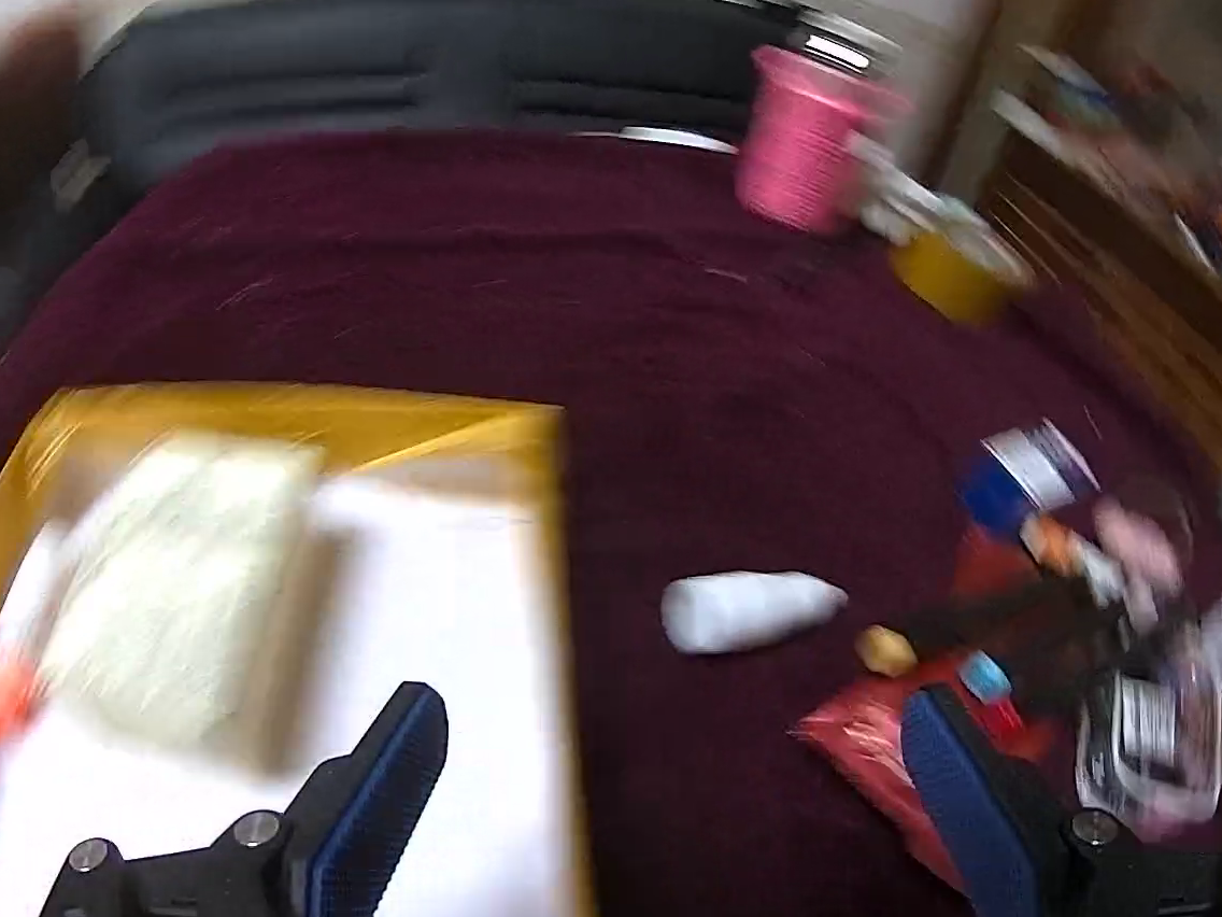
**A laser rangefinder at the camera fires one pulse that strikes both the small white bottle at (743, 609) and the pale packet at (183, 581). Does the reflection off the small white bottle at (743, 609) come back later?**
yes

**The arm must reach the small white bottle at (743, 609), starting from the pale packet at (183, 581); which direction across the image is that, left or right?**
right

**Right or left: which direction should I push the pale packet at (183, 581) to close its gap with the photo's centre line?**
right

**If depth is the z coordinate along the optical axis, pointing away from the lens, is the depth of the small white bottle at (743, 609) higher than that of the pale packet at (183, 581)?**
yes

